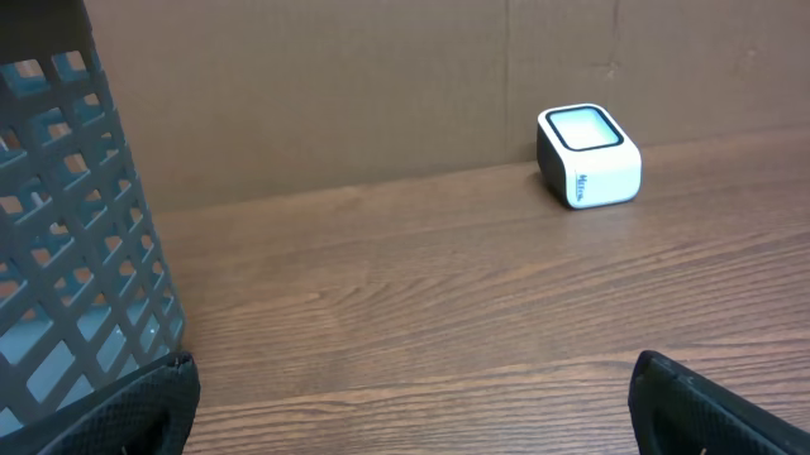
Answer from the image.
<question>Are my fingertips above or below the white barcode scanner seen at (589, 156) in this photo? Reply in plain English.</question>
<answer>In the photo, the fingertips are below the white barcode scanner seen at (589, 156).</answer>
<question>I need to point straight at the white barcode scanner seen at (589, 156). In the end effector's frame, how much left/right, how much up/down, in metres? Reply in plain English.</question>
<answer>To center the white barcode scanner seen at (589, 156) on the tool axis, the gripper moves 0.206 metres right and 0.058 metres down.</answer>
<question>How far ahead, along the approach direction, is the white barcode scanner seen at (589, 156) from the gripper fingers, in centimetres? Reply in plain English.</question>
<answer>The axial distance from the jaws to the white barcode scanner seen at (589, 156) is 38.5 centimetres.</answer>
